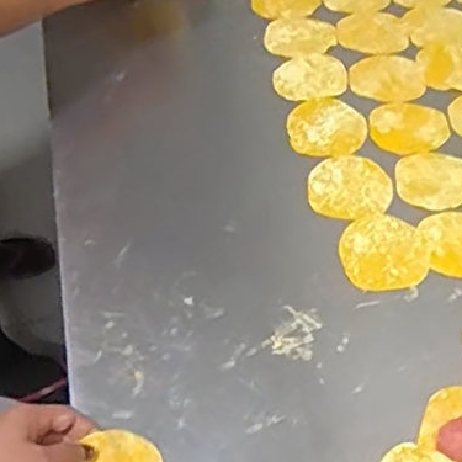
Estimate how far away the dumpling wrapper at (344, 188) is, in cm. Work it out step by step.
Edges: (306, 189), (393, 189)
Real size ~ 8.5 cm
Size in pixels = 393 - 306 = 87 px
Focal length ~ 750 px
Depth = focal length * real size / size in pixels = 750 * 8.5 / 87 = 73.3 cm
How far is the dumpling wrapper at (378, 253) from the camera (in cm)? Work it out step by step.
Edges: (338, 253), (428, 253)
Real size ~ 8.3 cm
Size in pixels = 428 - 338 = 90 px
Depth = focal length * real size / size in pixels = 750 * 8.3 / 90 = 69.2 cm
